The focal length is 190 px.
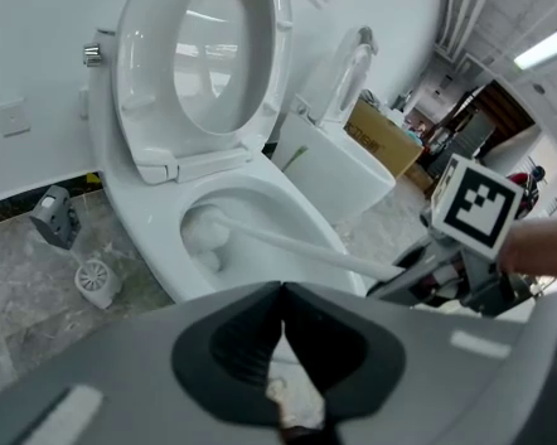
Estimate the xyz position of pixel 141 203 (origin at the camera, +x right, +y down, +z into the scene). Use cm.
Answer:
(-22.1, -2.4, 26.9)

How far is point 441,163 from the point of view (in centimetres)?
300.6

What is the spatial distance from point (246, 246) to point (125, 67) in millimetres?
483

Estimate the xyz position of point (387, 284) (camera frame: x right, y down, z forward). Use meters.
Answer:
(0.124, 0.074, 0.203)

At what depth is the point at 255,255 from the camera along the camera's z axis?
540 mm

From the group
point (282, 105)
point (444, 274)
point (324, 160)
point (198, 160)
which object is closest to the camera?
point (444, 274)

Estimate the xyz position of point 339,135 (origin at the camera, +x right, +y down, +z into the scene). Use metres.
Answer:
(0.361, -0.500, 1.001)

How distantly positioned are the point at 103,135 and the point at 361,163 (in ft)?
2.993

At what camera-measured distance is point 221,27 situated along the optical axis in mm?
226

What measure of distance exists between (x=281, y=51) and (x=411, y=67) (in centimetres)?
370.4

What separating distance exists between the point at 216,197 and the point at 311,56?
38.56 inches

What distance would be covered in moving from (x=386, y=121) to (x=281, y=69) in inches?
47.65

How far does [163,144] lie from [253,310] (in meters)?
0.307

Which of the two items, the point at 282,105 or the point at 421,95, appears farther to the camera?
the point at 421,95

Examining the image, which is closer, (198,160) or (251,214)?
(198,160)

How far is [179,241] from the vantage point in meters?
0.270

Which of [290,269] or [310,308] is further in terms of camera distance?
[290,269]

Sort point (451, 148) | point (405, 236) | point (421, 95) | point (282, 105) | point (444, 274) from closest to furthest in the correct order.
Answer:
point (444, 274) → point (282, 105) → point (405, 236) → point (451, 148) → point (421, 95)

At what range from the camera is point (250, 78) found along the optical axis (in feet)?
1.083

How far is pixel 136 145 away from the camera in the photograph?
0.226 m

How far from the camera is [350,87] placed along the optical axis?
2.982ft

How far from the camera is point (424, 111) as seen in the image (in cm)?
370.7

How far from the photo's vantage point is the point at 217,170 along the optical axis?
0.382 metres
